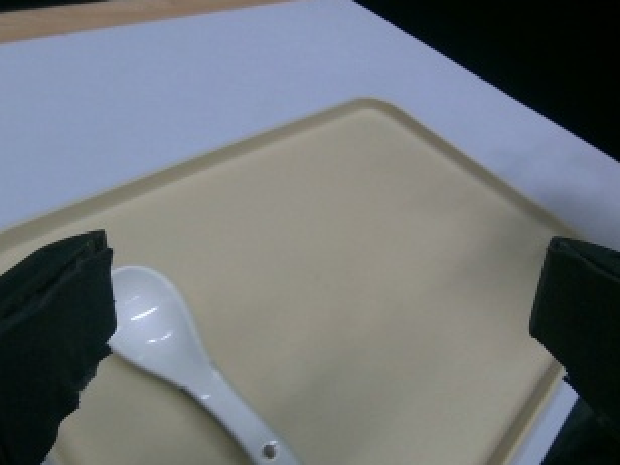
The depth at pixel (85, 313) is 7.5 cm.
The depth at pixel (298, 55) is 48.8 cm.
The depth at pixel (43, 111) is 32.3 cm.
